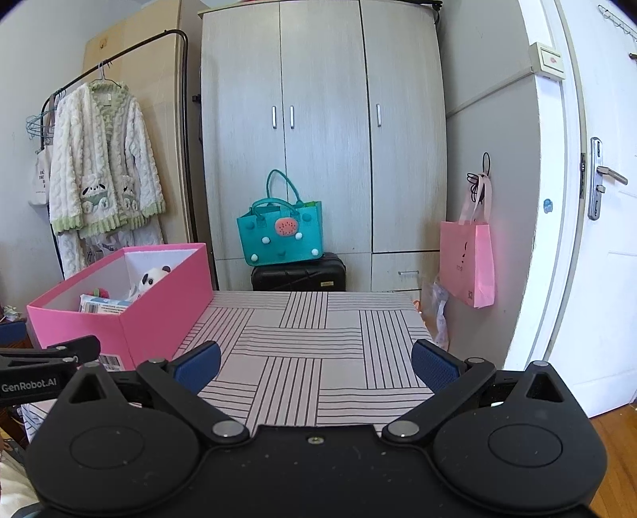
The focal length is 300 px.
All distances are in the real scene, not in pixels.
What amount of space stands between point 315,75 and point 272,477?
49.24 inches

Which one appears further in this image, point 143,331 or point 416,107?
point 416,107

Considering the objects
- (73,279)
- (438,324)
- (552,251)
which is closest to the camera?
(73,279)

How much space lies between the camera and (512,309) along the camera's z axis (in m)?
0.696

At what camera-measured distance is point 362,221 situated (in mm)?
1199

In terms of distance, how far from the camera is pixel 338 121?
1.052 metres

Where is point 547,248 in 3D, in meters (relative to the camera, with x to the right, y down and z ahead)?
(0.587, -0.073, 0.582)

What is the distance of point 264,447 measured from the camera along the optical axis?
56 millimetres

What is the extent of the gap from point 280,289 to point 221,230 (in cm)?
39.0

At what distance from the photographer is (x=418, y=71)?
964mm

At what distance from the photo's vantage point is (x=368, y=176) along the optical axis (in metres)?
1.134

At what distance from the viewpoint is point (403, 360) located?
1.159 feet

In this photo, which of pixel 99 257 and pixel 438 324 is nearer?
pixel 438 324

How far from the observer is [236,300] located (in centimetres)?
53.1

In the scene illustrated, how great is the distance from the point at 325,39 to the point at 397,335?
1.160 meters

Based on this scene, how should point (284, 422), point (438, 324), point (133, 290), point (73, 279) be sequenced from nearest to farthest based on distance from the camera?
point (284, 422) < point (73, 279) < point (133, 290) < point (438, 324)

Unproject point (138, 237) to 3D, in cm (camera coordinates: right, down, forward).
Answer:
(-82.1, -18.5, 119.8)

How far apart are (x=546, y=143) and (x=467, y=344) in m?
0.769

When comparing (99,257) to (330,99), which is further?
(99,257)

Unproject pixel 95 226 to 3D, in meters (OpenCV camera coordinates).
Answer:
(-0.808, -0.186, 0.861)

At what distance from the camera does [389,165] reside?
43.95 inches

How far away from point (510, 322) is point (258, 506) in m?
0.871

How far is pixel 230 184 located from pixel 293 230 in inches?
14.31
